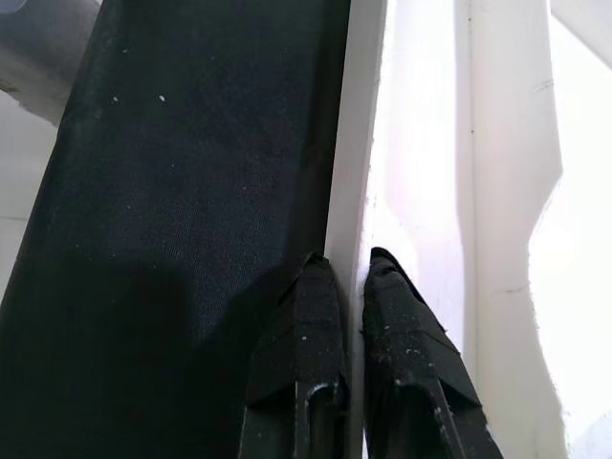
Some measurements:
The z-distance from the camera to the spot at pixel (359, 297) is 79 millimeters.
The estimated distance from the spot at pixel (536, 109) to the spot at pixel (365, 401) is 144 millimeters.
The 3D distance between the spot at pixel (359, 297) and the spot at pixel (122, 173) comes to 77 millimeters.
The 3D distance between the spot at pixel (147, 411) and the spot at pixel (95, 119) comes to 83 millimeters.
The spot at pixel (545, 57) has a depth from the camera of 159 millimeters.
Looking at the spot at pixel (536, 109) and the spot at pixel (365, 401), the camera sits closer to the spot at pixel (365, 401).
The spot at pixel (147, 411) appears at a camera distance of 98 millimeters.
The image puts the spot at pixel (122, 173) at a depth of 111 millimeters.
